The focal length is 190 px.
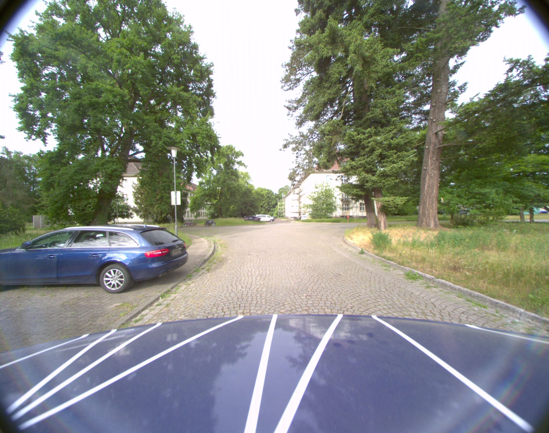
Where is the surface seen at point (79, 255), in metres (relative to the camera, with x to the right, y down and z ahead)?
(-4.38, 0.81, 4.30)

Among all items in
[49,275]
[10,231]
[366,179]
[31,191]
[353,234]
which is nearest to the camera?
[49,275]

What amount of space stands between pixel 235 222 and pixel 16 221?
79.2 feet

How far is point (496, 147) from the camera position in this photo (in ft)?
30.5

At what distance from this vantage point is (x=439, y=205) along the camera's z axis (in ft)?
37.9

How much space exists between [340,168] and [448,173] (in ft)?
27.1

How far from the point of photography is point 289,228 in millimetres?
23197

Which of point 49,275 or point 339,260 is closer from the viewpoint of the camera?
point 49,275

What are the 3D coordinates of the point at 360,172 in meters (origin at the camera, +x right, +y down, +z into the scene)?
(5.05, -2.73, 11.44)

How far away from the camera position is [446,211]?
11083 mm

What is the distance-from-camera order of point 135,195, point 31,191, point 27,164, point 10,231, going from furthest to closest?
point 31,191 → point 27,164 → point 135,195 → point 10,231

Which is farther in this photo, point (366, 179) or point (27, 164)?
point (27, 164)

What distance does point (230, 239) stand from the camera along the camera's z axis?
47.1 ft

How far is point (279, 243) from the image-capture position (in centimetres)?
1153

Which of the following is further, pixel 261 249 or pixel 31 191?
pixel 31 191

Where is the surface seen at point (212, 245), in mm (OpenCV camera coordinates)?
(-3646, 1562, 11068)

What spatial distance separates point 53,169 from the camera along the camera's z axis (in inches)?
731

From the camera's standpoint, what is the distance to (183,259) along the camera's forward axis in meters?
5.27

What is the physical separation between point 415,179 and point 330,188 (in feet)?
86.4

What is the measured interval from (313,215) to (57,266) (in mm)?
41864

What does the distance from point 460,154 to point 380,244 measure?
10604 mm

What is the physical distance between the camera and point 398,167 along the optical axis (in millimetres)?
10117

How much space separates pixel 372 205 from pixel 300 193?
4662 centimetres
